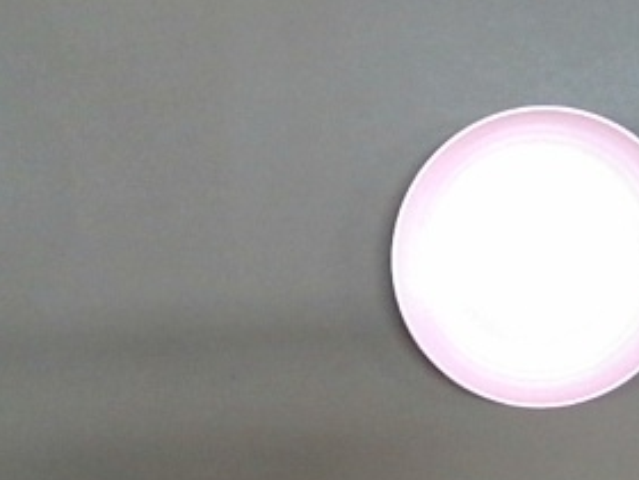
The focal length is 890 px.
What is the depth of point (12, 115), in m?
0.60
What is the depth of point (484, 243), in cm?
58.8
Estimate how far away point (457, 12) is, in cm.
57.5
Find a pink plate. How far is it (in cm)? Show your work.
Location: (544, 234)
Edges: (542, 108), (542, 405)
Apparent size = 405 - 108 = 297 px
Actual size ≈ 19.6 cm
Depth = focal length * actual size / apparent size = 890 * 19.6 / 297 = 58.7 cm
